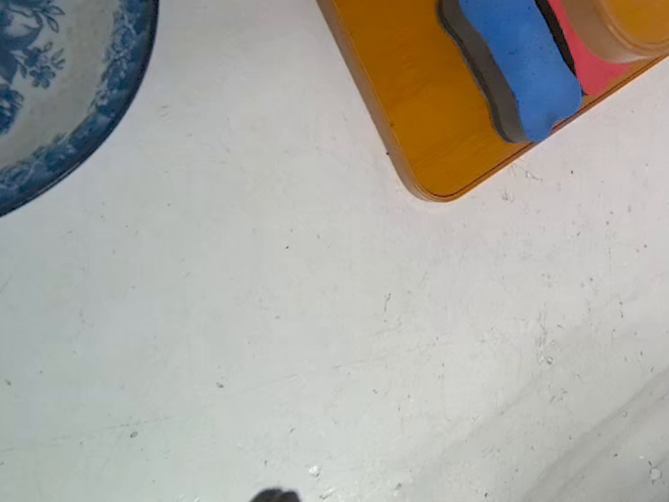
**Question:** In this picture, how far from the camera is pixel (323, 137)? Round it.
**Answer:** approximately 10 inches

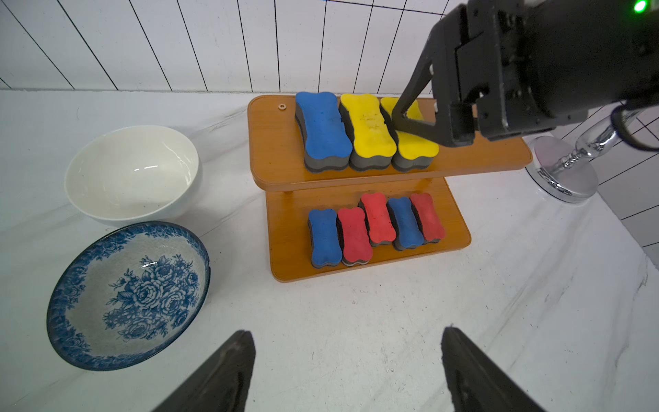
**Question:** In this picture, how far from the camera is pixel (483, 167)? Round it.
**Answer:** approximately 9 inches

